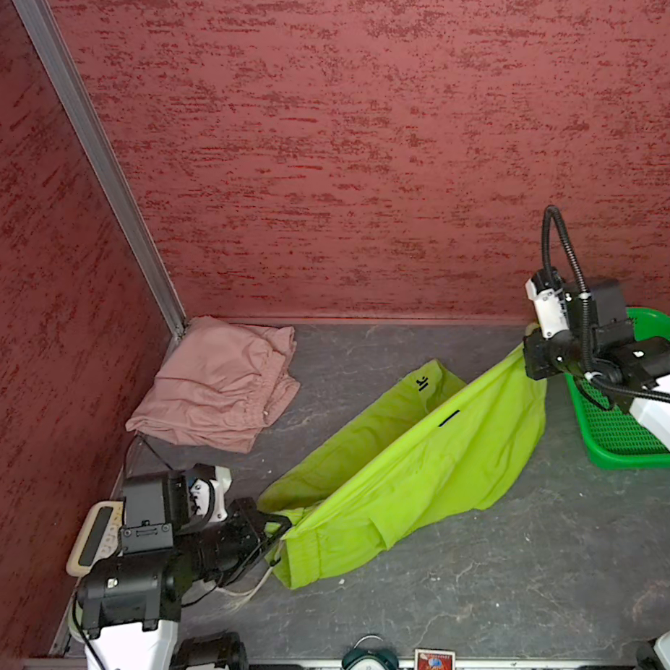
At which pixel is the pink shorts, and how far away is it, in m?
(224, 381), 1.086 m
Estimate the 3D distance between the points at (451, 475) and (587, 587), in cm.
29.6
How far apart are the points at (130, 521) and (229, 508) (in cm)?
12.5
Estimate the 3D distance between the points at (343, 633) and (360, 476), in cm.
27.8
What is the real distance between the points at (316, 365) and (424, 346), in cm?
25.1
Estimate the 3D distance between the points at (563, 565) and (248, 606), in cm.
52.0
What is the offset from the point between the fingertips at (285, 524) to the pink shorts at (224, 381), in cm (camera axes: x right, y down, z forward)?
-21.1, -19.1, 36.4
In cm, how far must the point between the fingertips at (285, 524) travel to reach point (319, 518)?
5.3
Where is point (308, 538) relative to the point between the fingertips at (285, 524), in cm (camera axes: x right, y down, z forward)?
1.9, 4.0, 6.6
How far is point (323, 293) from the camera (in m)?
1.206
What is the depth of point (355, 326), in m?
1.225
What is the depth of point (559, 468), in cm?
100.1
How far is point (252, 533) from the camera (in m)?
0.613
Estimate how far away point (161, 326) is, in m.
1.218
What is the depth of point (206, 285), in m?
1.194
